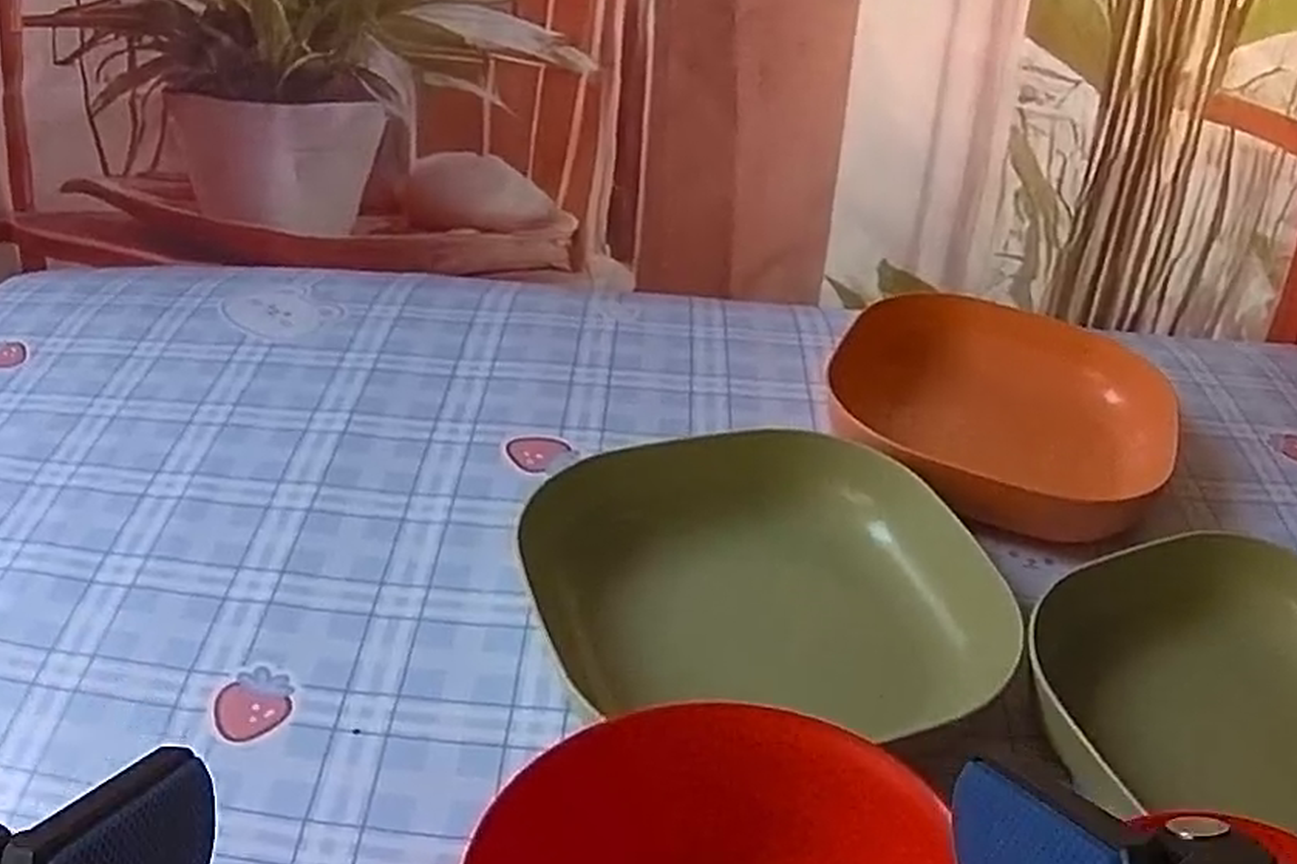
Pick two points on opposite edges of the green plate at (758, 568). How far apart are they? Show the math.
True size: about 15.5 cm
Edges: (522, 558), (1015, 600)
Apparent size = sqrt((1015 - 522)^2 + (600 - 558)^2) = 495 px
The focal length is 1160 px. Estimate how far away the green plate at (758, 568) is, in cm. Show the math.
Depth = focal length * true size / apparent size = 1160 * 15.5 / 495 = 36.3 cm
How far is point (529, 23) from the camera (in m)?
0.595
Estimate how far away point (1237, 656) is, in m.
0.352
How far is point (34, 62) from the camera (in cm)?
64.3
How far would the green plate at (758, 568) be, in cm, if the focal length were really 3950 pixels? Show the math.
Depth = focal length * true size / apparent size = 3950 * 15.5 / 495 = 123.7 cm
